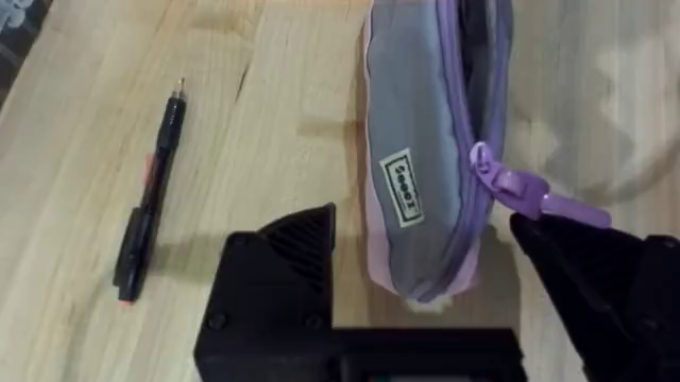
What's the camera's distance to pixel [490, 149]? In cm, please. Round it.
18cm
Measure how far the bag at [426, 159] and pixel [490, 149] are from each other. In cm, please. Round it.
3cm
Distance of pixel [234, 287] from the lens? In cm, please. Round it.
12cm
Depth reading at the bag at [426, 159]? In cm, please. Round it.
19cm
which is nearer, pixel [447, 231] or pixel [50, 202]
pixel [447, 231]
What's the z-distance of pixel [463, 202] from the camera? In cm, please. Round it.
17cm
